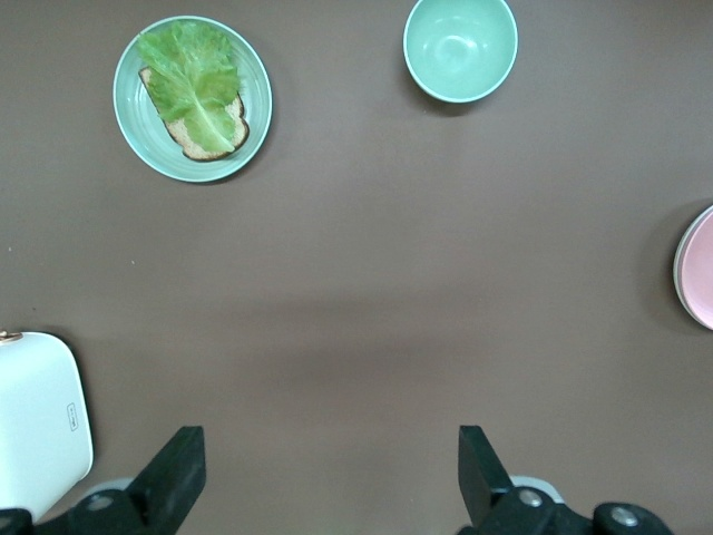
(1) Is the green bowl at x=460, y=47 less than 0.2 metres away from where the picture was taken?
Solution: No
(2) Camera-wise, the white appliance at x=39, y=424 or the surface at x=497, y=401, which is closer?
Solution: The white appliance at x=39, y=424
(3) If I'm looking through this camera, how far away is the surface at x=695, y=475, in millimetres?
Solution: 651 millimetres
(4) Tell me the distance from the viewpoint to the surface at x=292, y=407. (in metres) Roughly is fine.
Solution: 0.63 metres
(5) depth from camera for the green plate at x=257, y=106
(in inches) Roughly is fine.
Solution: 22 inches
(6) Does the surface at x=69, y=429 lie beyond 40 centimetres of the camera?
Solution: Yes
